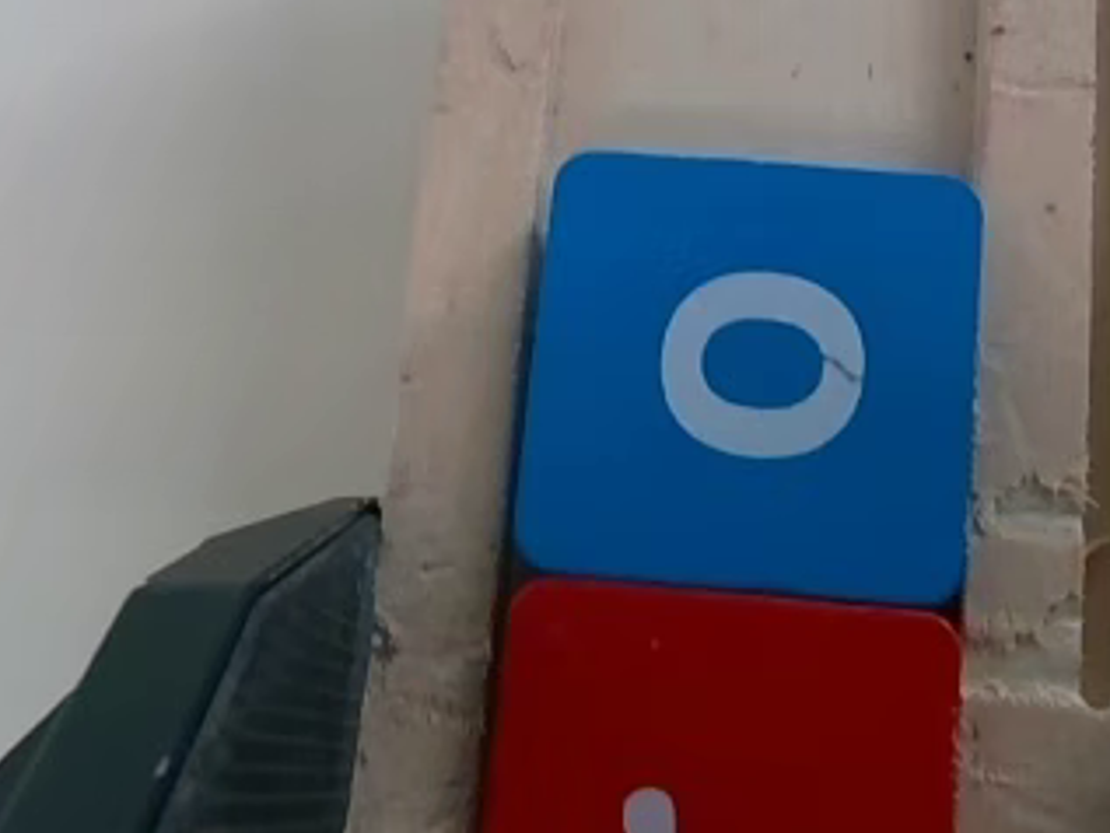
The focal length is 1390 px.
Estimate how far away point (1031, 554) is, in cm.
9.7
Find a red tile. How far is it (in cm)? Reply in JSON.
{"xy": [719, 813], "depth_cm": 9.0}
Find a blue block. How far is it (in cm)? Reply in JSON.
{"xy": [758, 330], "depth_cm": 9.9}
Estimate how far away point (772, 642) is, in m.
0.092
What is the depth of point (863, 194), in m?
0.100
